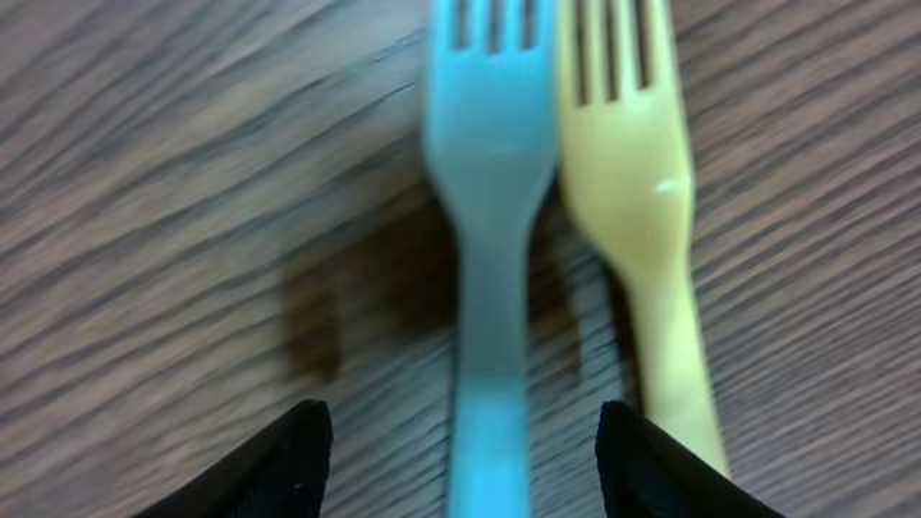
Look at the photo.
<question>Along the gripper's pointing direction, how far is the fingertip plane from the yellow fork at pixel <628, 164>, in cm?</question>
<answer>1.8 cm.</answer>
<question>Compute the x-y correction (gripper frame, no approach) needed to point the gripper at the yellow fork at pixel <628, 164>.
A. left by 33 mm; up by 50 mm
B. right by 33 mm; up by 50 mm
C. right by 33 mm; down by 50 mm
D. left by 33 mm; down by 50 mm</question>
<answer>B.</answer>
